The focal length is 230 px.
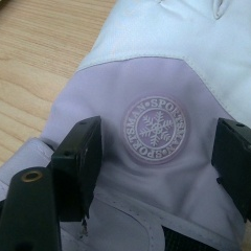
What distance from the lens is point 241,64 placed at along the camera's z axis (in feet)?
0.309

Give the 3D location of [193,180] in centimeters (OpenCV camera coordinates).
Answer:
(2.7, 2.2, 8.8)

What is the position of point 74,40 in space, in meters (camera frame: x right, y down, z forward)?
(-0.036, -0.061, 0.164)

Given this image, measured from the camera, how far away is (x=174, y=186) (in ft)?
0.286

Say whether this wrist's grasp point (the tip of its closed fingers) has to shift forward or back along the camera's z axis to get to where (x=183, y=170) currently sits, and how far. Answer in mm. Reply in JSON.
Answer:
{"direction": "back", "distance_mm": 23}

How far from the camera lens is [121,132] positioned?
95mm

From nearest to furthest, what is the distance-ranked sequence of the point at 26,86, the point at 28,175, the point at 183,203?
the point at 28,175
the point at 183,203
the point at 26,86

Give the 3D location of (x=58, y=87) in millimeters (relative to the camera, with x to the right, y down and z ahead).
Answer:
(-42, -24, 147)

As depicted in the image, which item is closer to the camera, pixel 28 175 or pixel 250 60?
pixel 28 175

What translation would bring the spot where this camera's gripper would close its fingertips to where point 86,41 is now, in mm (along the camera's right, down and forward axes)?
(-42, -66, 51)

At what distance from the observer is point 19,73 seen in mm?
155

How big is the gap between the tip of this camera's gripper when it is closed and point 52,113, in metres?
0.052

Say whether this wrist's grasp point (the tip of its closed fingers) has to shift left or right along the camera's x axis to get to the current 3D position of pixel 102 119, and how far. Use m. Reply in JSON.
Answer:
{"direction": "left", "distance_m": 0.024}

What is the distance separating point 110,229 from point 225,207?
0.043 m

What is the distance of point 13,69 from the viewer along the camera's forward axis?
15.7 cm

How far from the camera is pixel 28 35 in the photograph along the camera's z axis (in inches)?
6.72

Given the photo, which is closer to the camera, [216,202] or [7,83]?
[216,202]

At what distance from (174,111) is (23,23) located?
0.490 feet

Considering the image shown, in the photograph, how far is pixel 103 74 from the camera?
10.4cm

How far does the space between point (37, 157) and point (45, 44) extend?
10.3cm

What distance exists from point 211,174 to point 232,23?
2.68 inches

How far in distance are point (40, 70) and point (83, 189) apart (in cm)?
11.1

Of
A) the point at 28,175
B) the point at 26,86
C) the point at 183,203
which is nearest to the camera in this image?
the point at 28,175

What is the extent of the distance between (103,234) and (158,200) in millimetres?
24

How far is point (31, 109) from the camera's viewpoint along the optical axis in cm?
14.2

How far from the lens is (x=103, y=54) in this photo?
0.108 metres

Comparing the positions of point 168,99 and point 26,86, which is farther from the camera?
point 26,86
